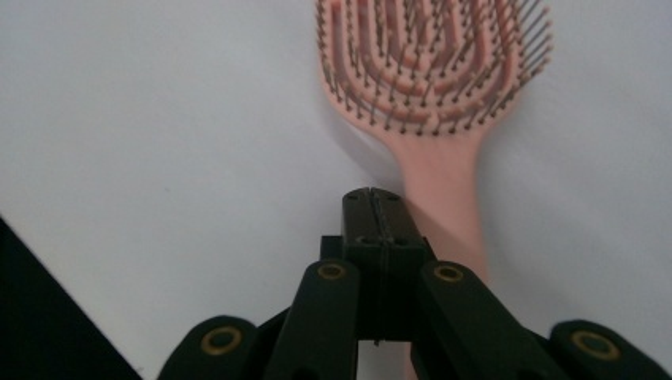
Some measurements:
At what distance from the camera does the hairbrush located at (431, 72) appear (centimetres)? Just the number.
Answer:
10.9
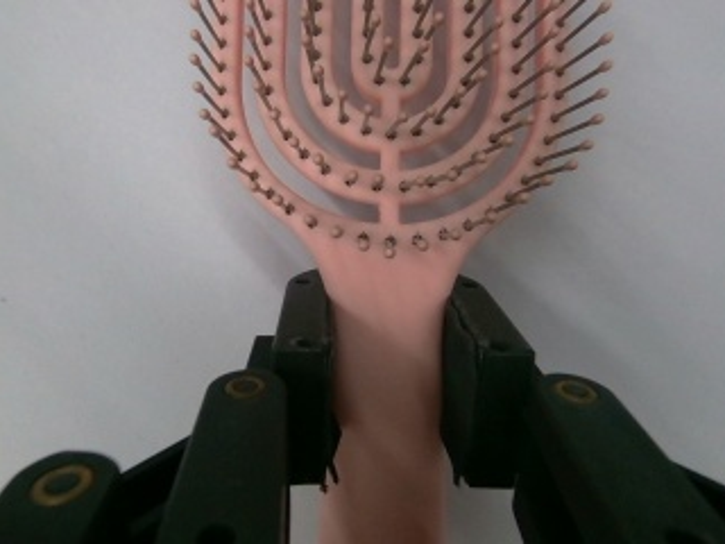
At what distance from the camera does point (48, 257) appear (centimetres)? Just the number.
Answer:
12.3
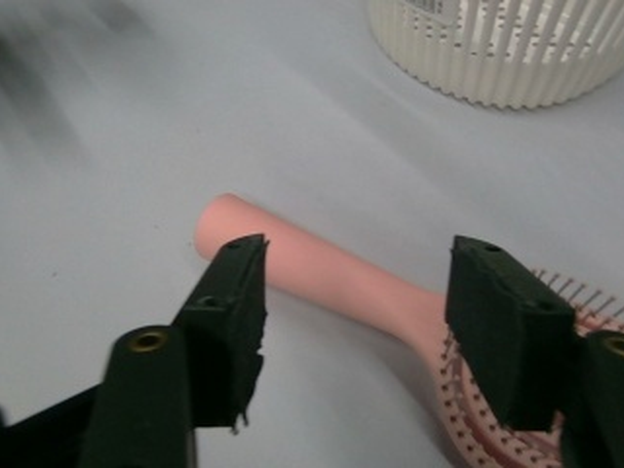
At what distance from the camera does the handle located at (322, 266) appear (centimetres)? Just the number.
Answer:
16.0
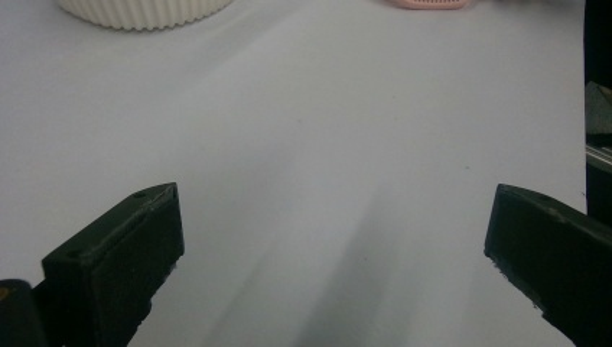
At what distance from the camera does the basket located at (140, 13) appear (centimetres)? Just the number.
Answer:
20.6
